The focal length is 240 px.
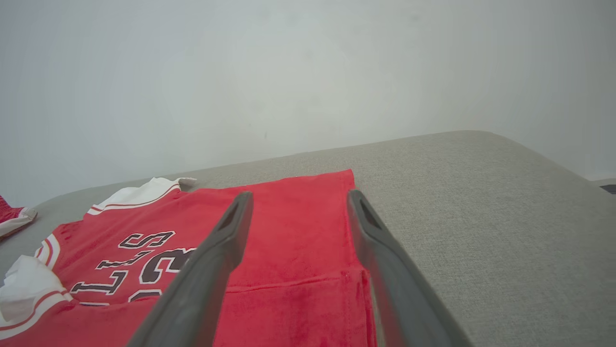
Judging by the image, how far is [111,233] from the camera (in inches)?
12.05

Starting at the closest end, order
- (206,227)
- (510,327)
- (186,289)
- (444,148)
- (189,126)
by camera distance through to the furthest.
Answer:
1. (186,289)
2. (510,327)
3. (206,227)
4. (444,148)
5. (189,126)

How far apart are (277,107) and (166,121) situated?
30.1cm

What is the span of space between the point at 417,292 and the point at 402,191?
0.245 meters

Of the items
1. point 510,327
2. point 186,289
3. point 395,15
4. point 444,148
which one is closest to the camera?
point 186,289

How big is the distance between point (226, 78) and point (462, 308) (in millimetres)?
605

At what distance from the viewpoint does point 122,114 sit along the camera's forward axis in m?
0.607

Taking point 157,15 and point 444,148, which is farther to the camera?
point 157,15

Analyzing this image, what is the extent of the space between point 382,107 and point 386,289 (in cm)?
56.6

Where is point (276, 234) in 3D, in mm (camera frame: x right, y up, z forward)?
(-37, -45, 254)

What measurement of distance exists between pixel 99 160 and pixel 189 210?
60.8 cm

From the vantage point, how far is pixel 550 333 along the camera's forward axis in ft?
0.472

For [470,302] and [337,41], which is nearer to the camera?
[470,302]

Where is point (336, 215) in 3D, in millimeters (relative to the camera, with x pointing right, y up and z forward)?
(29, -25, 262)

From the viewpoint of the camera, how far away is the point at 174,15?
1.616 ft

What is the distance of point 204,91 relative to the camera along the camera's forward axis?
568mm

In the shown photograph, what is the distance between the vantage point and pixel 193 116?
599 millimetres

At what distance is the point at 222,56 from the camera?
1.733 feet

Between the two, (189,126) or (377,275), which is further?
(189,126)

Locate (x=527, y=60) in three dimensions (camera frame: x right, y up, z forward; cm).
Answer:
(47.4, 28.9, 49.6)

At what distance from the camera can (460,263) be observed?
19.7 cm

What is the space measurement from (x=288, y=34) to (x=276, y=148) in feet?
0.846

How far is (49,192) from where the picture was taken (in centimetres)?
74.8
